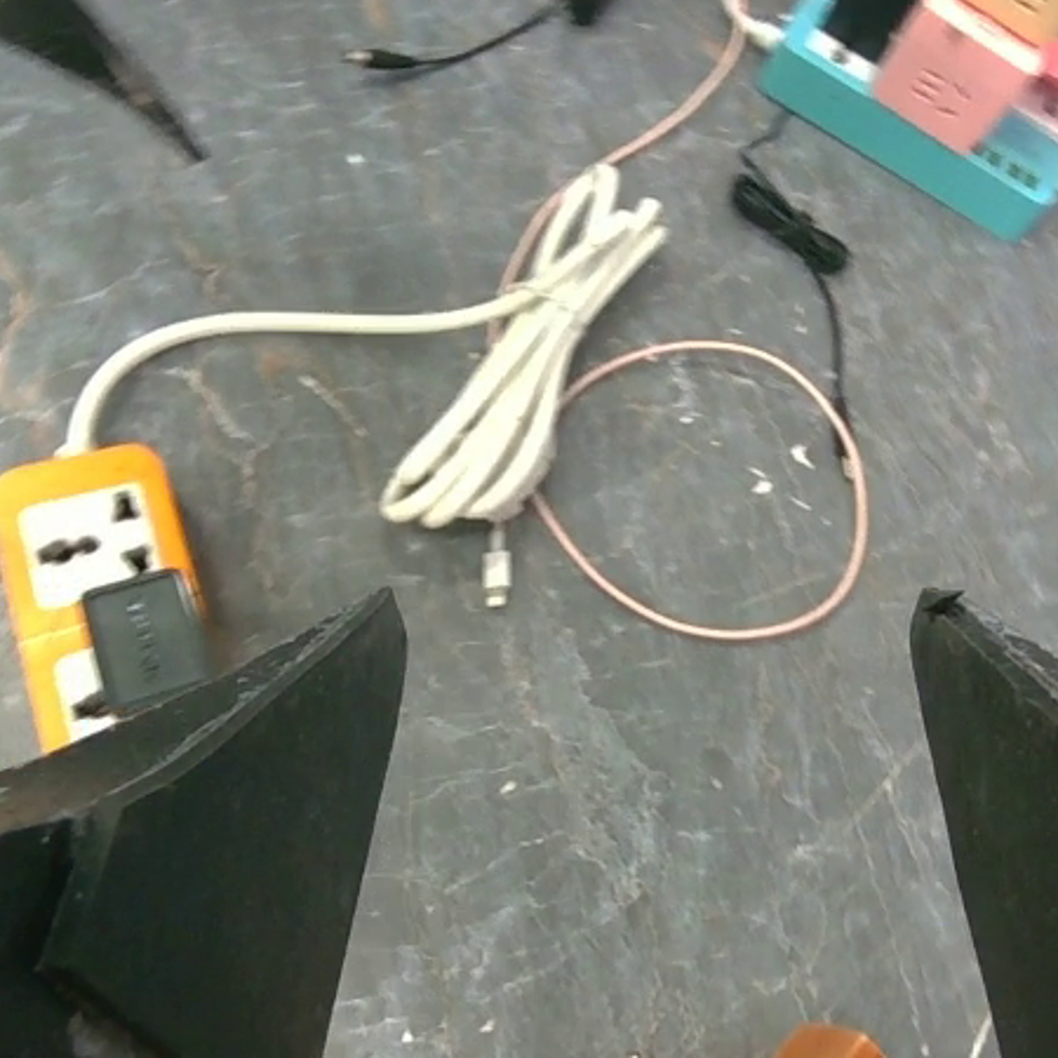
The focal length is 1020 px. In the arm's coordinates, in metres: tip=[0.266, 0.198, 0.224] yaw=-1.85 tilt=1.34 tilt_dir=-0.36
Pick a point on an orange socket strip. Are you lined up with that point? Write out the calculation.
Orange socket strip: at (81, 506)
Going straight down, the gripper lands at: (451, 811)
Error right in the image ≈ -0.124 m
Error up in the image ≈ 0.081 m
Image right, in the arm's axes = (cos(yaw), sin(yaw)) = (cos(-1.85), sin(-1.85)) = (-0.276, -0.961)
Image up, in the arm's axes = (-sin(yaw), cos(yaw)) = (0.961, -0.276)
Move = error right × image right + error up × image up = -0.124 × (-0.276, -0.961) + 0.081 × (0.961, -0.276) = (0.112, 0.097) m
New position = tip + move = (0.266, 0.198) + (0.112, 0.097) = (0.378, 0.295) m
Distance to move = √(0.112² + 0.097²) = 0.148 m
Lined up (within 0.02 m)? 0.148 ≥ 0.02, so no
